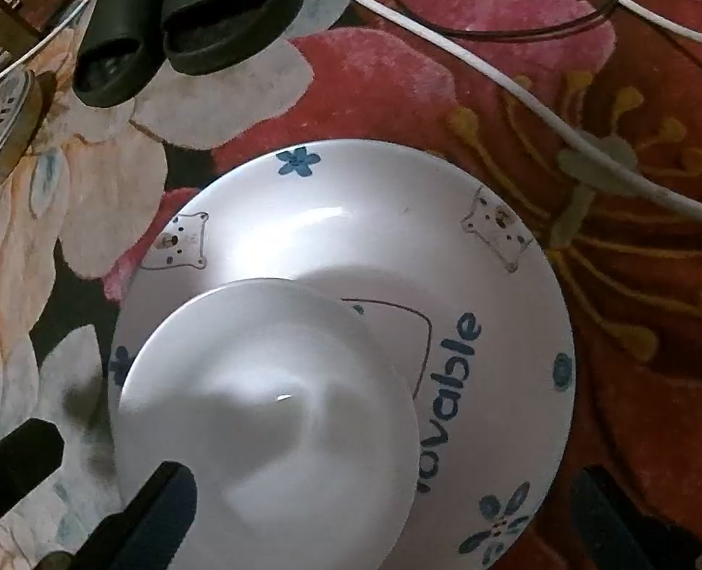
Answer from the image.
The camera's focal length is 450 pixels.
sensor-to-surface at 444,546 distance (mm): 131
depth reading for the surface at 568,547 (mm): 153
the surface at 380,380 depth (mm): 128
